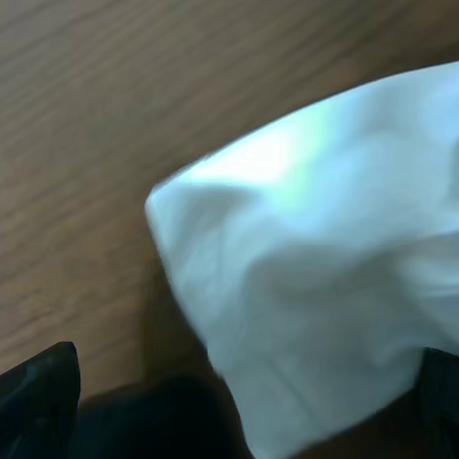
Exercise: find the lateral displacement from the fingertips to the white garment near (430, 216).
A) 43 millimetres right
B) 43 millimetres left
A) 43 millimetres right
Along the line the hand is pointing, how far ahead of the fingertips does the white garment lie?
19 millimetres.
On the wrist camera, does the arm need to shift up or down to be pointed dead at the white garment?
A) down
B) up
B) up
